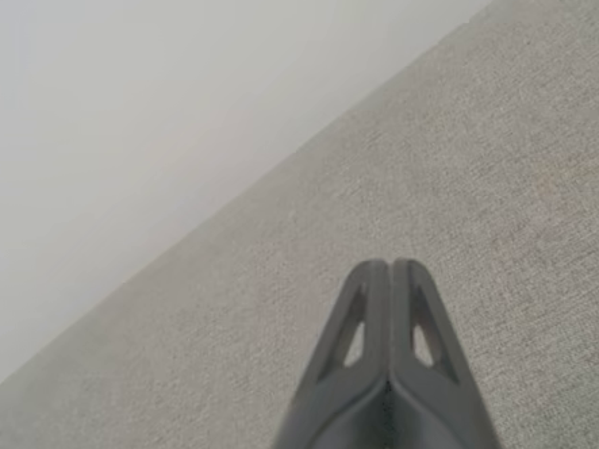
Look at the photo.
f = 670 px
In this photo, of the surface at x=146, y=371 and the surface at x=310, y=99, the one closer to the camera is the surface at x=146, y=371.
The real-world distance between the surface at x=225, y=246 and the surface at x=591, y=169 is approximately twenty-six centimetres.
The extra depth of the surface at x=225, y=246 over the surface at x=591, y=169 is twenty centimetres.
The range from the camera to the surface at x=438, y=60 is thirty-nine centimetres.
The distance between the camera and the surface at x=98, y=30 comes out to sixty-three centimetres.
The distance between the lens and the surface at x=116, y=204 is seventy-five centimetres.
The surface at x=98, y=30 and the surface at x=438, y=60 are thirty-seven centimetres apart.
